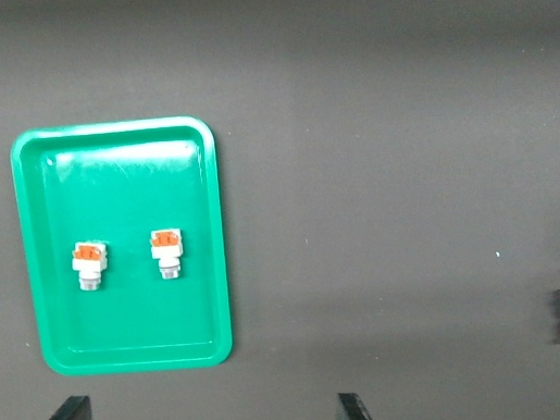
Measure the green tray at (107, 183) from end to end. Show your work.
Real size ≈ 33.1 cm
Opposite edges: (110, 123), (132, 371)
Size in pixels = sqrt((132 - 110)^2 + (371 - 123)^2) = 249 px
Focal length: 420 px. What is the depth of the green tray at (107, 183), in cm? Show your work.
Depth = focal length * real size / size in pixels = 420 * 33.1 / 249 = 55.8 cm
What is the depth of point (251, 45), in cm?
53.5
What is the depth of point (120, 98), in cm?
54.9
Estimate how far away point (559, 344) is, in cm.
59.3
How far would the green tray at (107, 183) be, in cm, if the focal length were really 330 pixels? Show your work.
Depth = focal length * real size / size in pixels = 330 * 33.1 / 249 = 43.9 cm
